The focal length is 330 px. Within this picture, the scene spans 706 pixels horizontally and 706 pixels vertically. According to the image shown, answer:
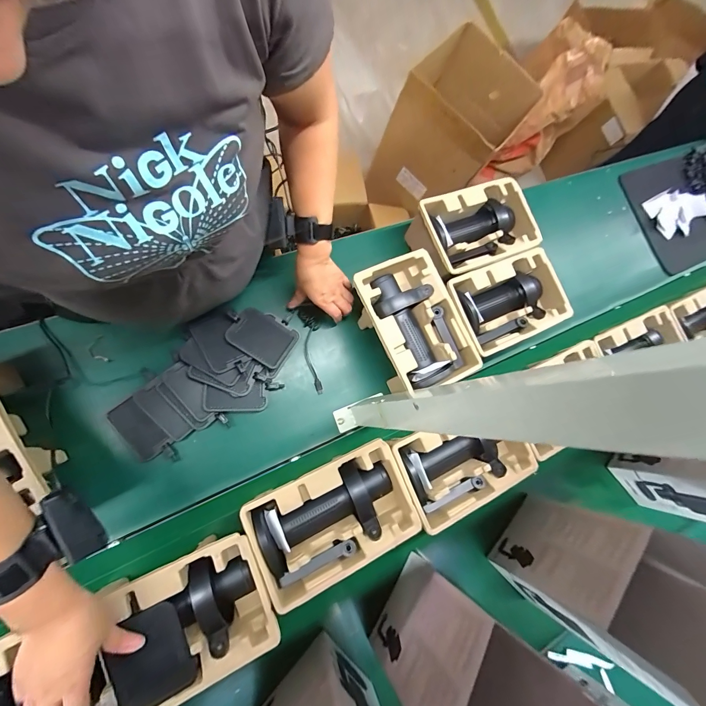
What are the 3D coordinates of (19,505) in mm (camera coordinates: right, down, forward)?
(-310, 142, 310)

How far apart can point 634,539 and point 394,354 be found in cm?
41.6

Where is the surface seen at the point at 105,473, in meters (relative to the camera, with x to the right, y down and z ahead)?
(-0.385, 0.187, 0.520)

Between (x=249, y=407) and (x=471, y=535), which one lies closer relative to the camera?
(x=249, y=407)

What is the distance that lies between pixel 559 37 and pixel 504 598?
2.097 m

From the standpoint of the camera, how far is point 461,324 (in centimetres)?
56.7

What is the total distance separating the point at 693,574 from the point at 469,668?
0.341m

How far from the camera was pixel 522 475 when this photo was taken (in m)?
0.546

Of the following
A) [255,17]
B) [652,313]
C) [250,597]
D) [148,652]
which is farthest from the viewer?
[652,313]

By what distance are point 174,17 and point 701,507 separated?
942mm

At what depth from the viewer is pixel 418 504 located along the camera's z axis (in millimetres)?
499

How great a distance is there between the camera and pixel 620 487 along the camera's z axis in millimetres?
750

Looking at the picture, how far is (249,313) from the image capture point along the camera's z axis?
572 millimetres

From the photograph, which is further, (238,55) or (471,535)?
(471,535)

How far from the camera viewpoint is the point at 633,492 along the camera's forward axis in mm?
698

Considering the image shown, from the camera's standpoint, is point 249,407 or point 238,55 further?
point 249,407

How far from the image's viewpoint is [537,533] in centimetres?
57.5

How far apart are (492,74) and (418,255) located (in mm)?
1032

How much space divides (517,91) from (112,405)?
144.4 cm

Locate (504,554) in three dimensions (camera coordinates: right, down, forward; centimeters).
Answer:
(27.0, 35.9, 59.5)

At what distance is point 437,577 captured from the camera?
1.617 ft

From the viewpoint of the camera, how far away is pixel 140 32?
175 millimetres

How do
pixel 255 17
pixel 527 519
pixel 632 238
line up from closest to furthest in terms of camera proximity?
pixel 255 17
pixel 527 519
pixel 632 238
